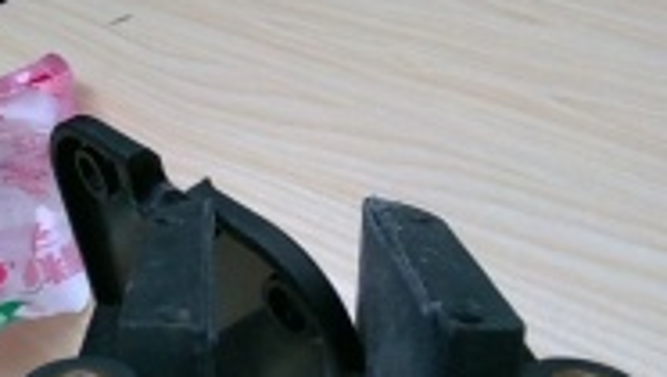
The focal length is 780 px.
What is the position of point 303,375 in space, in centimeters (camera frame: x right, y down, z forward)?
(-0.4, 2.4, 9.9)

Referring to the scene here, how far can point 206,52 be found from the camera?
1.476ft

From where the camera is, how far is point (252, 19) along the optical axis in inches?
18.53

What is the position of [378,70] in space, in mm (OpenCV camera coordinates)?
(21, -61, 415)

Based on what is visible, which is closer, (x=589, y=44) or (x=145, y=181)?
(x=145, y=181)

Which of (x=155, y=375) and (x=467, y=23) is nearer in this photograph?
(x=155, y=375)

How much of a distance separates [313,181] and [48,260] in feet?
0.408

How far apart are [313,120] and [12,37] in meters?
0.239

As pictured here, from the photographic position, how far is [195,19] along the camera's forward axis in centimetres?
48.0

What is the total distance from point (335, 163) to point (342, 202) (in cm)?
2.7

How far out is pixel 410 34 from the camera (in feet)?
1.432

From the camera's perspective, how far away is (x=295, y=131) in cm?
38.3

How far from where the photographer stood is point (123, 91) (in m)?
0.431

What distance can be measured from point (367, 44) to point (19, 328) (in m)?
0.237

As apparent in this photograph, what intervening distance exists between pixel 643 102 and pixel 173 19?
0.271 meters

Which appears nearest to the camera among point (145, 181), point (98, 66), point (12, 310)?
point (145, 181)

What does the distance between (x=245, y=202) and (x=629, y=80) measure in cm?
18.6

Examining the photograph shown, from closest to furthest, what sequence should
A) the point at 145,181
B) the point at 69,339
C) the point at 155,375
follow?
1. the point at 155,375
2. the point at 145,181
3. the point at 69,339

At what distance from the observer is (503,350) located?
7.6cm

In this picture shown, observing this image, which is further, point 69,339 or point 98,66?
point 98,66

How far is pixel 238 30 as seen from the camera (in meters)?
0.463

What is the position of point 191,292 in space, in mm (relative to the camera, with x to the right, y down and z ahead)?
(-14, 10, 76)

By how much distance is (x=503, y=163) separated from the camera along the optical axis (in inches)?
13.76
